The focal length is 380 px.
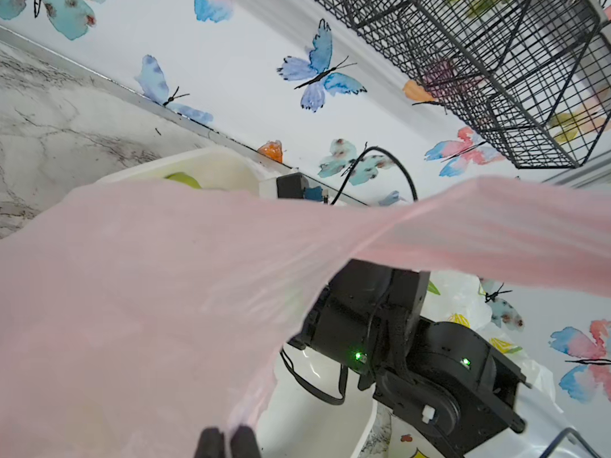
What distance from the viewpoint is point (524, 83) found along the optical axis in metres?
0.605

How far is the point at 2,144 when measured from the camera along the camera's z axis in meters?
0.325

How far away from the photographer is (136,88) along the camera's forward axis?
1.622 feet

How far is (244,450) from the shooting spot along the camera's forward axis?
83mm

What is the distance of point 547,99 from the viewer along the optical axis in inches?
24.75

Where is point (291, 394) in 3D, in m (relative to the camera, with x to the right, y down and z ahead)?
(-0.022, 0.189, 0.476)

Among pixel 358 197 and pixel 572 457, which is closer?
pixel 572 457

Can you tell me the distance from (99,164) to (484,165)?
69.2cm

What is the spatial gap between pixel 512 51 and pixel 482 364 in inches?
16.95

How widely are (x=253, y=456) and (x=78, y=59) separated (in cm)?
52.0

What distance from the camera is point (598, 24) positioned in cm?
52.7

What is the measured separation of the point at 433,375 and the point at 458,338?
0.108 ft

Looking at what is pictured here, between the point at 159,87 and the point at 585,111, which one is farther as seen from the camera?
the point at 585,111

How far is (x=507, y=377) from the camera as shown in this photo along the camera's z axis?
29.0cm

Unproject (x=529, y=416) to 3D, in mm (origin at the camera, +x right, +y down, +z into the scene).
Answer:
(132, 108, 276)

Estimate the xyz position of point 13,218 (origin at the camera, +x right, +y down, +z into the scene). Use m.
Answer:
(-0.274, -0.009, 0.308)

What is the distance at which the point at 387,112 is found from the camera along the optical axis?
2.120 ft

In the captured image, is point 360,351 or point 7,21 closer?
point 360,351

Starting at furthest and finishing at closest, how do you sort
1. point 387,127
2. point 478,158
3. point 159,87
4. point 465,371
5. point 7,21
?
point 478,158
point 387,127
point 159,87
point 7,21
point 465,371

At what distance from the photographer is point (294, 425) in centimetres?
46.0

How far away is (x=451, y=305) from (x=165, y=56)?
0.560 m

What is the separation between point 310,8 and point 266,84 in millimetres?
109

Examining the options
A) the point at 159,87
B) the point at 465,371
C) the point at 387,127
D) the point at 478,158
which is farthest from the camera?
the point at 478,158
